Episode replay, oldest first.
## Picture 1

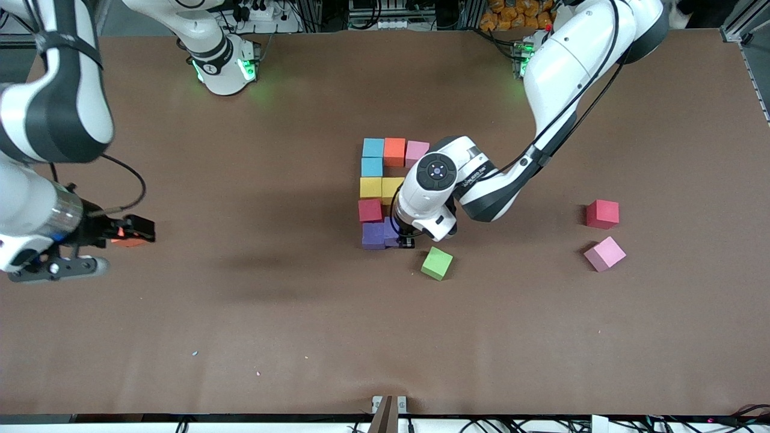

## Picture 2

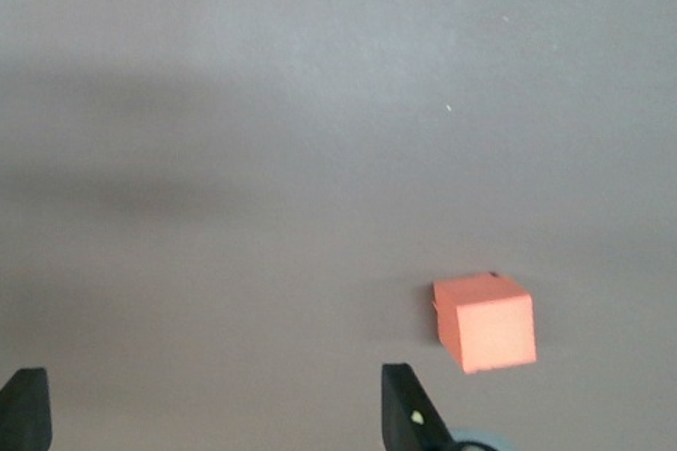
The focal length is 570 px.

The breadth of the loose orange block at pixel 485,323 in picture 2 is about 83 mm.
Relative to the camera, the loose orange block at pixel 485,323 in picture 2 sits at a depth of 458 mm.
